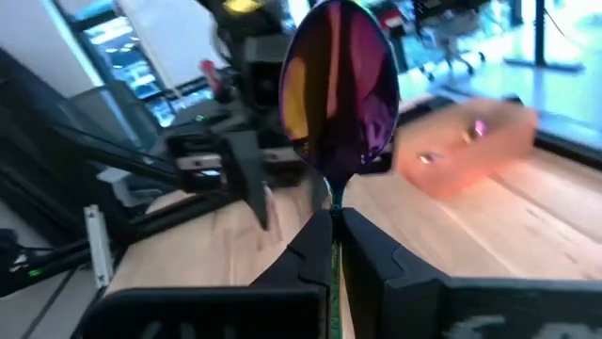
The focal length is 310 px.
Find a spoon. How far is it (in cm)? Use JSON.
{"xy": [340, 86], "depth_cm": 10.4}
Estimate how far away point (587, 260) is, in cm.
29.2
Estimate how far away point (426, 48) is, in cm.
330.1
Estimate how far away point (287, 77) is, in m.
0.105
